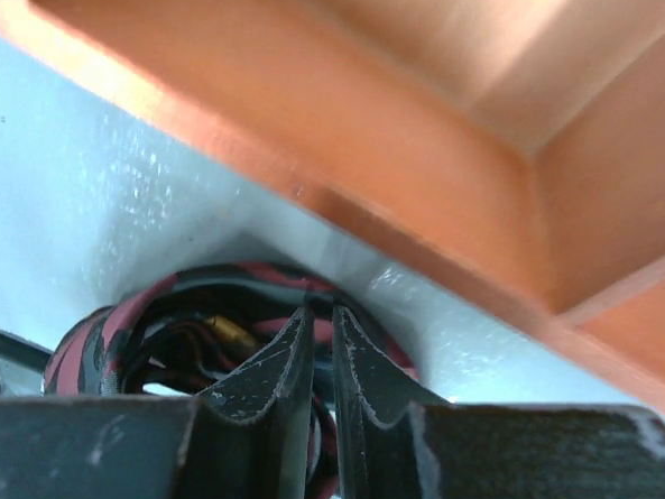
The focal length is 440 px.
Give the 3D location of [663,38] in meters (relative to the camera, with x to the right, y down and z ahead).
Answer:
(0.057, -0.036, 0.076)

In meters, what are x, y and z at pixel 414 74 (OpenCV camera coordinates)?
(0.017, -0.036, 0.090)

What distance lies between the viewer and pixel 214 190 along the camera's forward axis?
130 millimetres

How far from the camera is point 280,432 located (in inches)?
2.40

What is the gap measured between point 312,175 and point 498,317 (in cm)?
3.6

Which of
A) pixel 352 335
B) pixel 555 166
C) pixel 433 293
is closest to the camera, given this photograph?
pixel 555 166

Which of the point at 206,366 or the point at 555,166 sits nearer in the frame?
the point at 555,166

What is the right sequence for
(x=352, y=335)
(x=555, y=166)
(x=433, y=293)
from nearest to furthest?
(x=555, y=166)
(x=352, y=335)
(x=433, y=293)

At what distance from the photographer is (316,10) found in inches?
3.37

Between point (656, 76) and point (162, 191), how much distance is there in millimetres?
124

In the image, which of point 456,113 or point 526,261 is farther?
point 456,113

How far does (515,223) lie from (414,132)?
0.077 ft

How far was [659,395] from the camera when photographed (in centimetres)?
7.1

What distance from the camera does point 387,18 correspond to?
0.085 m

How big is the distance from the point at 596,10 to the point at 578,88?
1.4 centimetres

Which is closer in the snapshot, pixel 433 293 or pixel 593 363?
pixel 593 363

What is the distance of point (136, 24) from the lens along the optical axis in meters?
0.058

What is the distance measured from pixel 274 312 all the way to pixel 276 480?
0.085 metres

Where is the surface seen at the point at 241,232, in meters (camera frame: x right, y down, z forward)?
(-0.029, -0.005, 0.140)

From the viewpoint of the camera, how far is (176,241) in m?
0.150

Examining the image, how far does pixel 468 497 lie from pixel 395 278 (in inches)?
4.29

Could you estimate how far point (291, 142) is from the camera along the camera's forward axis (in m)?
0.059

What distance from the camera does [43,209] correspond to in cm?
15.6
